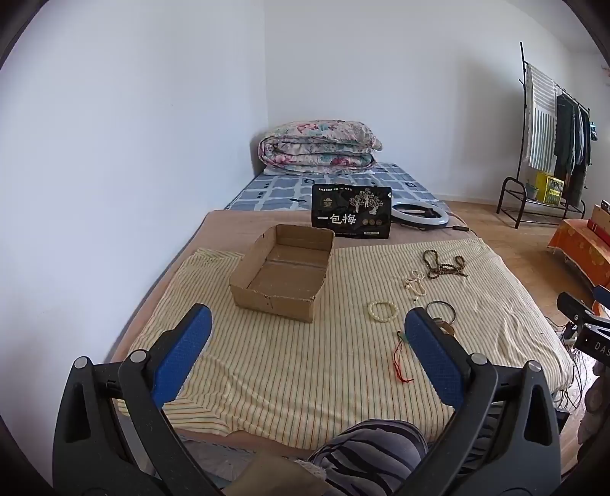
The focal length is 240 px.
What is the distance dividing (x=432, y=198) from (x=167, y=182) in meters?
1.131

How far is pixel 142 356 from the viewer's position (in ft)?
0.208

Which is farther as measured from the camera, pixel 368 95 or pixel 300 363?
pixel 368 95

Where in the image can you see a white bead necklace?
(415, 284)

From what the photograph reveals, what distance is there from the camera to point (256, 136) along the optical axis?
141.7 centimetres

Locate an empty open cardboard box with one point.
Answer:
(282, 273)

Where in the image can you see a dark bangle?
(441,311)

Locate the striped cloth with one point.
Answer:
(289, 366)

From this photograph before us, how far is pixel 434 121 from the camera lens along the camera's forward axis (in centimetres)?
158.1

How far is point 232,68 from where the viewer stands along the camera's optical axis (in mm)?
890

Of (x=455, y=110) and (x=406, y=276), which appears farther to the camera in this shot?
(x=455, y=110)

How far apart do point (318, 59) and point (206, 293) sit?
1809 mm

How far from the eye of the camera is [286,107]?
5.358 ft

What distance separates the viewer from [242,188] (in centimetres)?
122.4

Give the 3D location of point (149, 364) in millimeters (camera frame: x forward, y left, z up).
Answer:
(61, 56, -44)

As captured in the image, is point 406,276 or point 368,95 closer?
point 406,276

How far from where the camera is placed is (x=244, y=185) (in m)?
1.256

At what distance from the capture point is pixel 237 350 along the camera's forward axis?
14.20 inches

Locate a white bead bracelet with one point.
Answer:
(383,311)

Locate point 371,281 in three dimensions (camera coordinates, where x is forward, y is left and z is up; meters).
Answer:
(0.510, -0.148, -0.093)

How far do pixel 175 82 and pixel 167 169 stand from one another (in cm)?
27.6

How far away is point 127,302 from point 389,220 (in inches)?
28.52
